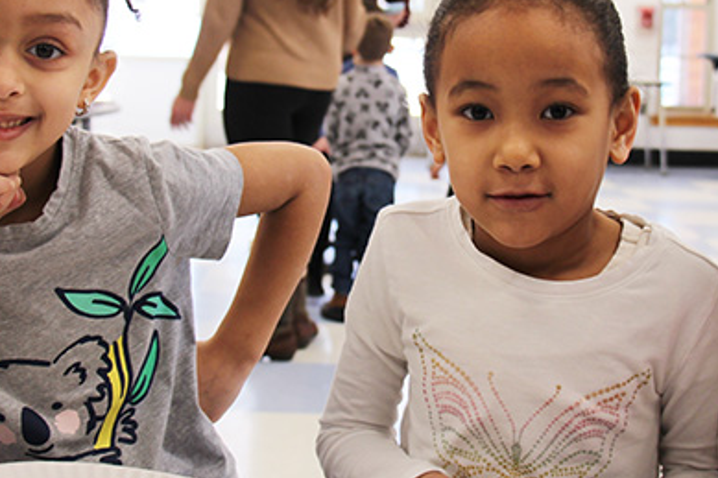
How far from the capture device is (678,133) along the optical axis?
9187 mm

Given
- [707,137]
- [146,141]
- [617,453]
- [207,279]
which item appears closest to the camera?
[617,453]

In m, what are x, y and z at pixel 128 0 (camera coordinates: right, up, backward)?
(-0.28, 0.29, -1.36)

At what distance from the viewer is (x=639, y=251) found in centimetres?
106

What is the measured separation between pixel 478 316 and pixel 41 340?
429 millimetres

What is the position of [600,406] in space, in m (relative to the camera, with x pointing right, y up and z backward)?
(0.22, -0.15, -1.04)

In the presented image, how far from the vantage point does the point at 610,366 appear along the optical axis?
1.03 m

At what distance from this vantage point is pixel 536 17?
1.02 m

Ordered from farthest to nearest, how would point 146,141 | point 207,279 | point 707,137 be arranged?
1. point 707,137
2. point 207,279
3. point 146,141

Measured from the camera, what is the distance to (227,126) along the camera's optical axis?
323 centimetres

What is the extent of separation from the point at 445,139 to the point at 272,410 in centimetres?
199

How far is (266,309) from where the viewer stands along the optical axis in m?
1.39

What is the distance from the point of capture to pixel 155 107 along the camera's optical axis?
940 centimetres

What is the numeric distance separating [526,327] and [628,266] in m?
0.11

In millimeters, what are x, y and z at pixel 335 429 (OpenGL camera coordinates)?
(-22, -182, -1117)

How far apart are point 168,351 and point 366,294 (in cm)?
25

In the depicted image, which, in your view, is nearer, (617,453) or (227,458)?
(617,453)

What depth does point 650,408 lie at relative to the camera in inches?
41.1

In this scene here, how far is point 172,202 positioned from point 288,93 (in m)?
1.97

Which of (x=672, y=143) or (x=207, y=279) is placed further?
(x=672, y=143)

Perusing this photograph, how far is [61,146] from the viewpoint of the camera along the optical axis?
1.20 m

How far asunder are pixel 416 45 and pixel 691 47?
231cm
